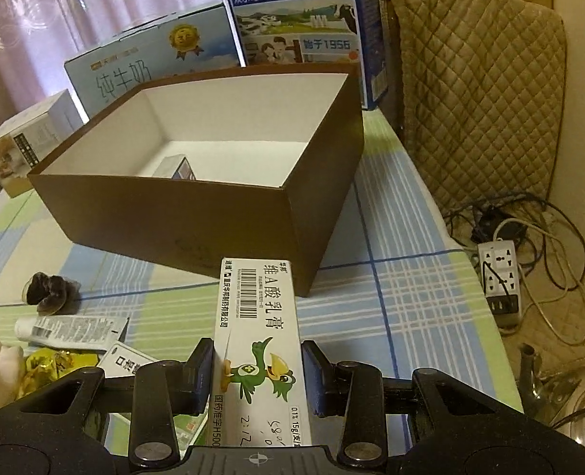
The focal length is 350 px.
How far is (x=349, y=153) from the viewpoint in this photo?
0.373 meters

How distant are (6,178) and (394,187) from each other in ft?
2.249

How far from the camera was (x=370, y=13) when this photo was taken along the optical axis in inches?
17.35

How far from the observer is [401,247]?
326 mm

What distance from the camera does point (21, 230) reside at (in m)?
0.471

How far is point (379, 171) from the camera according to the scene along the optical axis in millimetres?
413

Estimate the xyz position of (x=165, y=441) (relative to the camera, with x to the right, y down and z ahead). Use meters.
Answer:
(-0.023, 0.038, 0.056)

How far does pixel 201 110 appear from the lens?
1.621ft

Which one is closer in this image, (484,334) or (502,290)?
(484,334)

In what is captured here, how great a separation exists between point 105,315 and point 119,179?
14.1 cm

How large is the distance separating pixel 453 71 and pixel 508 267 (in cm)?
36.1

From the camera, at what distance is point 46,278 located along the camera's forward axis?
0.329 metres

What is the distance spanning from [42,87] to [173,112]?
1.338m

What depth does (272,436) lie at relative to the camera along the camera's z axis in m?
0.097

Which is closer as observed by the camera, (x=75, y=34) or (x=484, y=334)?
(x=484, y=334)

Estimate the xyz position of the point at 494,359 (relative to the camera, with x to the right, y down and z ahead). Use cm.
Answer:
(15.6, 8.8, 23.0)

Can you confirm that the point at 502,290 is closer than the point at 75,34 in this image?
Yes

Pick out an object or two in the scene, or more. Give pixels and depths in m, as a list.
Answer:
- open brown cardboard box (210,218): 0.268 m
- pink patterned curtain (19,3): 0.963 m
- long white cardboard ointment box (258,343): 0.127 m
